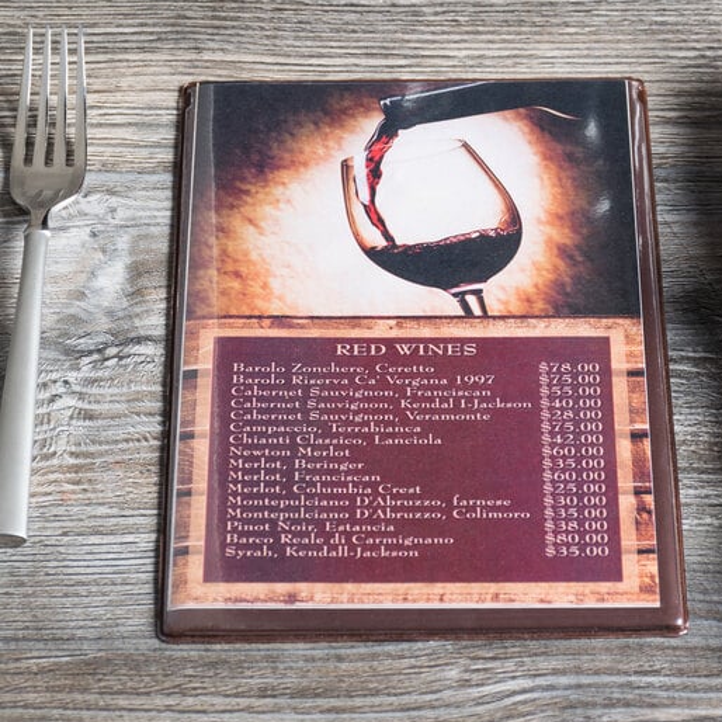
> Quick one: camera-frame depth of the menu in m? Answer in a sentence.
The range from the camera to the menu is 0.504m.
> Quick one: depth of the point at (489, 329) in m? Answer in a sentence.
The range from the camera to the point at (489, 329) is 0.509m.
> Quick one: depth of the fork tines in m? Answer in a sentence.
The range from the camera to the fork tines is 0.556m.
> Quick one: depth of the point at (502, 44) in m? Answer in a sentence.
The range from the camera to the point at (502, 44) is 0.568m.
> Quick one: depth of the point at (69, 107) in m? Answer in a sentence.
The range from the camera to the point at (69, 107) is 0.557m.
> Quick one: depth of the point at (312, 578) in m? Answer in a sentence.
The range from the camera to the point at (312, 578) is 0.476m.
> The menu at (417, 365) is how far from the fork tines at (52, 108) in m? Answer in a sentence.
The actual distance between the fork tines at (52, 108) and the menu at (417, 365) is close to 0.165m.
